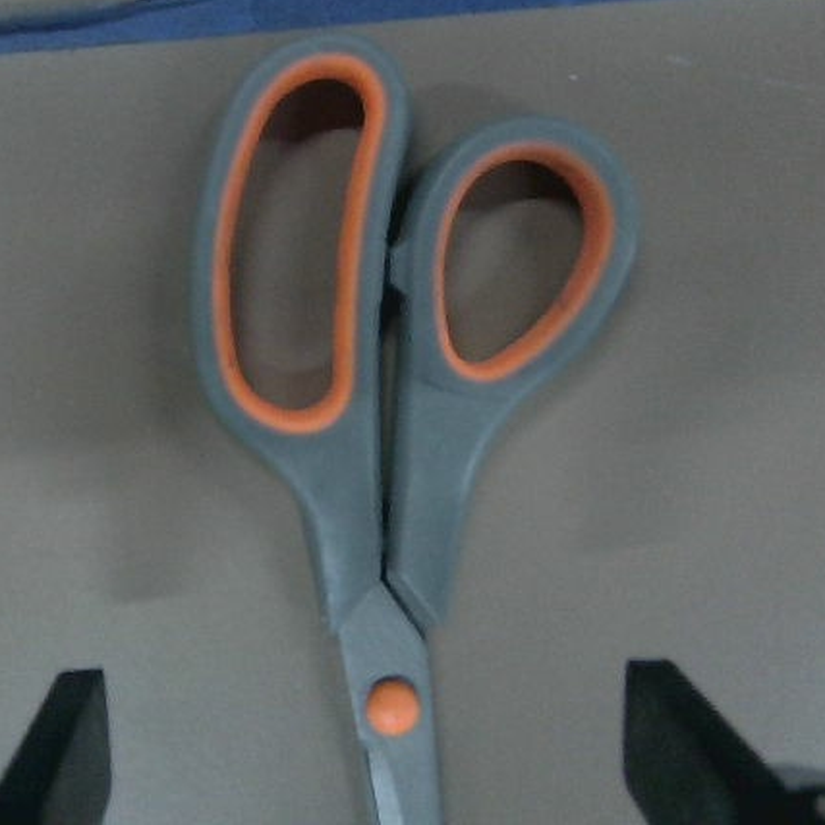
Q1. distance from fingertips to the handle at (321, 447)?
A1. 0.044 m.

